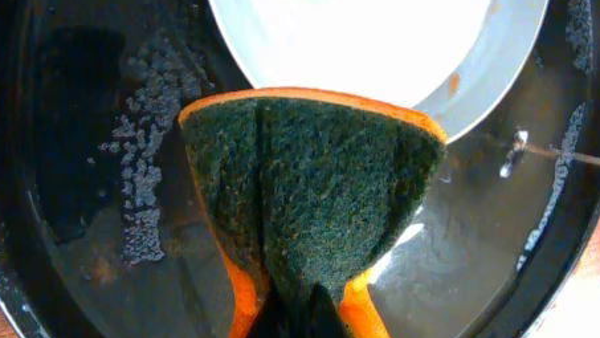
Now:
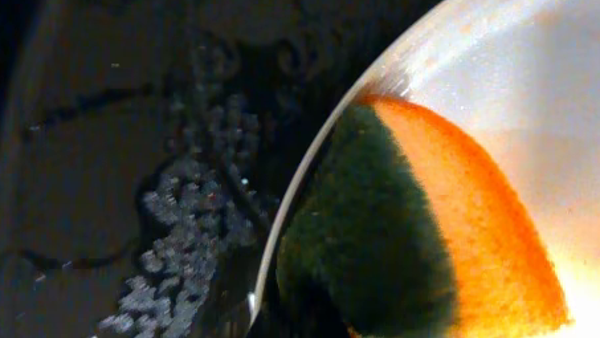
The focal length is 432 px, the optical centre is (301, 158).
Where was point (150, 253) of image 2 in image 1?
[131, 99]
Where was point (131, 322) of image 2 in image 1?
[119, 146]
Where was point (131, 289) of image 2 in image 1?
[119, 123]
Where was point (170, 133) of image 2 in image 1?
[144, 18]
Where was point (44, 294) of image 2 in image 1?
[59, 125]
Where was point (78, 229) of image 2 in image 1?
[82, 80]
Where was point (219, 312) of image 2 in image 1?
[176, 138]
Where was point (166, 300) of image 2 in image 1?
[142, 130]
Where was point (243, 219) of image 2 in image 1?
[191, 76]
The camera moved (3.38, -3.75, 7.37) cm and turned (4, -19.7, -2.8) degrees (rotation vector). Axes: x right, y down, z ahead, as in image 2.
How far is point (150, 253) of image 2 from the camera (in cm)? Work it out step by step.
Same point in image 1: (131, 99)
Lens distortion: small
With the camera's turn undone = (131, 99) rotated by (-4, 19.7, 2.8) degrees = (290, 129)
Parallax in x = 290 - 150 = 140 px
Pixels from centre = 290 - 301 = -11 px
Depth = (focal length · move right - pixels from centre · move ahead) / parallax = (432 · 3.38 - (-11) · 7.37) / 140 = (1460.16 - (-81.07)) / 140 = 1541.23 / 140 = 11.0 cm
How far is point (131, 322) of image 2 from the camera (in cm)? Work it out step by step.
Same point in image 1: (119, 146)
Lens distortion: small
With the camera's turn undone = (119, 146) rotated by (-4, 19.7, 2.8) degrees = (277, 171)
Parallax in y = 171 - 322 = -151 px
Pixels from centre = 171 - 158 = 13 px
Depth = (focal length · move down - pixels from centre · move ahead) / parallax = (432 · (-3.75) - 13 · 7.37) / (-151) = (-1620 - 95.81) / (-151) = -1715.81 / (-151) = 11.4 cm
